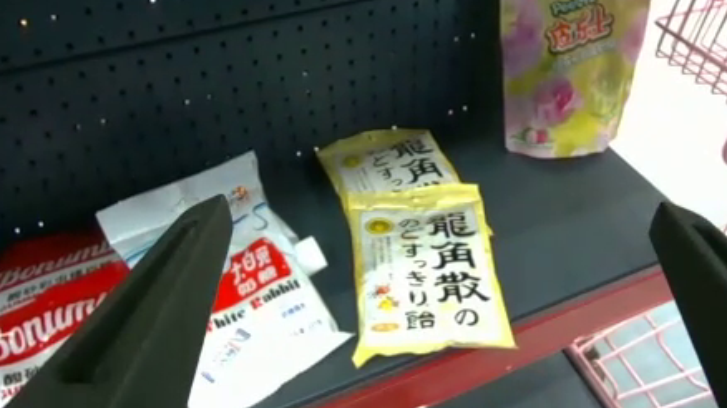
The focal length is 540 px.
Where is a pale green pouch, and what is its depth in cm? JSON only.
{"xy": [571, 58], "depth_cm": 58.0}
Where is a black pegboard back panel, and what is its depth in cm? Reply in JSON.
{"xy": [173, 50], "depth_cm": 49.7}
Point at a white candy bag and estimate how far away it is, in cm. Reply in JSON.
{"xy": [248, 294], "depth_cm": 45.4}
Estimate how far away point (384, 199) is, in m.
0.560
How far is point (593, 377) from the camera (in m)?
0.876
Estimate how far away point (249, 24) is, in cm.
51.1
